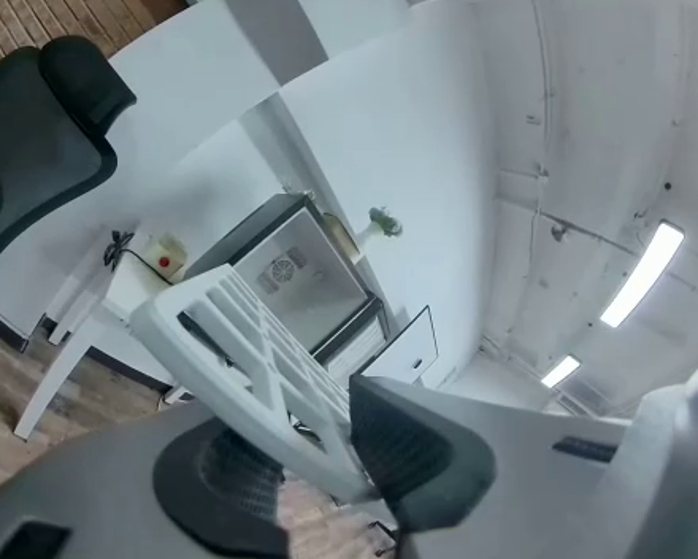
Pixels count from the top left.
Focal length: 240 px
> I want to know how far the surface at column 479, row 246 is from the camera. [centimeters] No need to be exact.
Somewhere near 216 centimeters.
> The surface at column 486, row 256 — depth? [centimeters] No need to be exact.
About 235 centimeters from the camera.
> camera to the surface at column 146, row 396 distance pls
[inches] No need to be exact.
Roughly 37 inches from the viewpoint.
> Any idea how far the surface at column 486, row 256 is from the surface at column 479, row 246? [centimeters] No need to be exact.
Roughly 27 centimeters.
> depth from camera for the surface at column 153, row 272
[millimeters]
I'd estimate 557 millimeters.
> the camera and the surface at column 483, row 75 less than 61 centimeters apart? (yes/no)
No.
